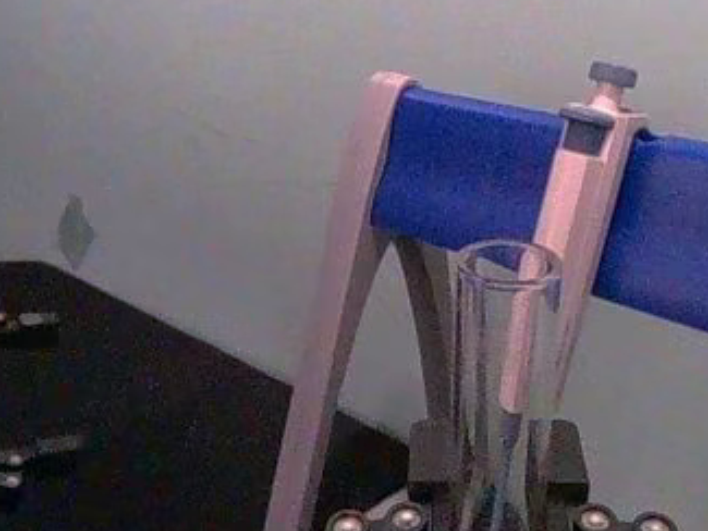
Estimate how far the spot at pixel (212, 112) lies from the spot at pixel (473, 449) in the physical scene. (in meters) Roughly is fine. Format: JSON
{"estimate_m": 0.57}

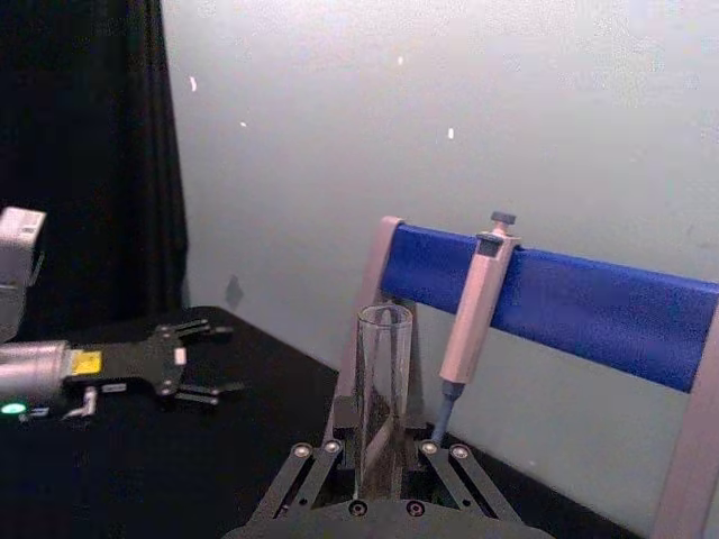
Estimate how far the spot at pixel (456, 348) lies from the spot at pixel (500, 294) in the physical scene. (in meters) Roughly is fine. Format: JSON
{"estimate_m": 0.06}

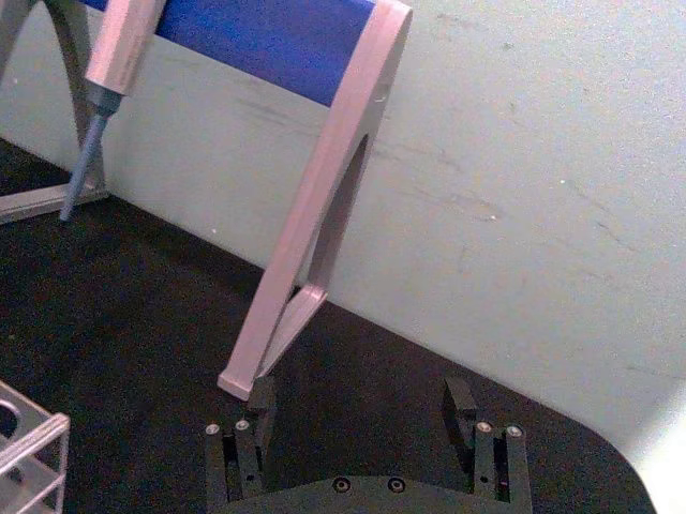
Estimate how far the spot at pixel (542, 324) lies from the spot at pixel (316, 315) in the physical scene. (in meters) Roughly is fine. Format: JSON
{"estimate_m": 0.22}

